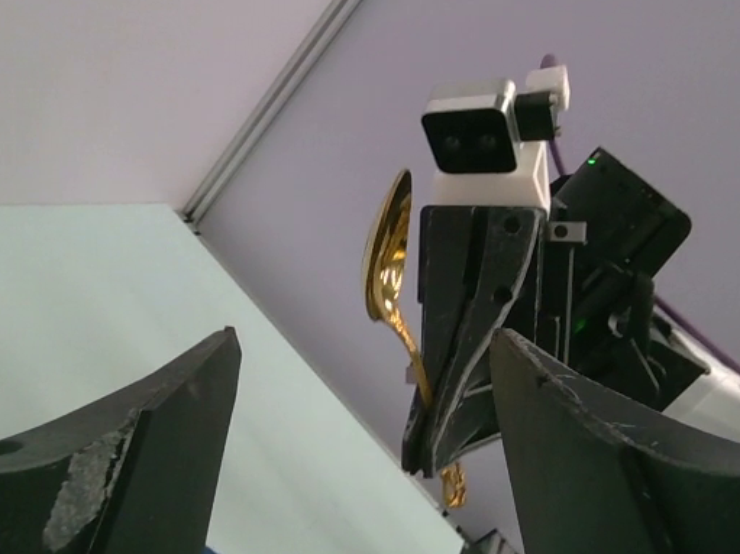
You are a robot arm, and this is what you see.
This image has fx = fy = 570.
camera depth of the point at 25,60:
554 mm
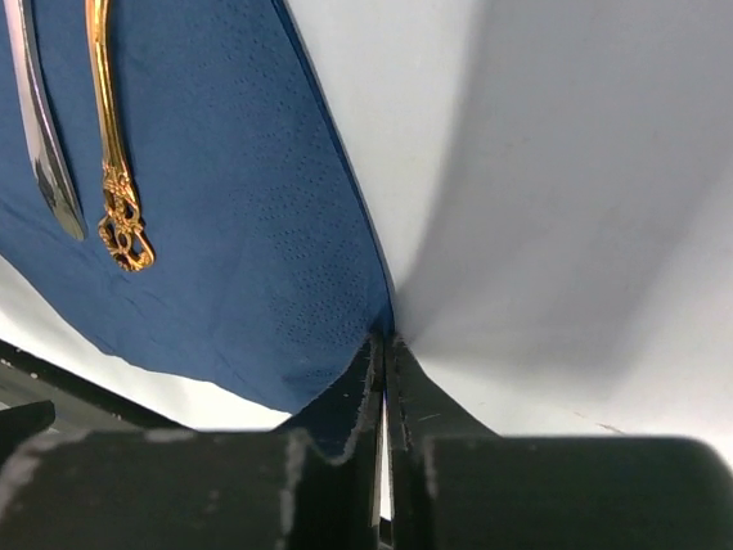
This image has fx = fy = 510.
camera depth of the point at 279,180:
113 mm
